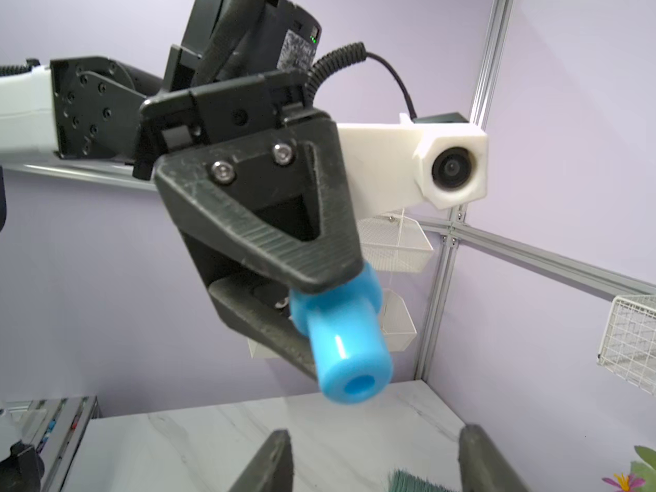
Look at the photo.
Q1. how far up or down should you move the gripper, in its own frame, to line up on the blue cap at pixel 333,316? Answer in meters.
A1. 0.036 m up

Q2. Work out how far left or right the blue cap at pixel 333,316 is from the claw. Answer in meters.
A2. 0.010 m left

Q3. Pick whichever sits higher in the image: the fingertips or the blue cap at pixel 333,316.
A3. the blue cap at pixel 333,316

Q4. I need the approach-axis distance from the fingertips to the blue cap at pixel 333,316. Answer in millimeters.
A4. around 6 mm

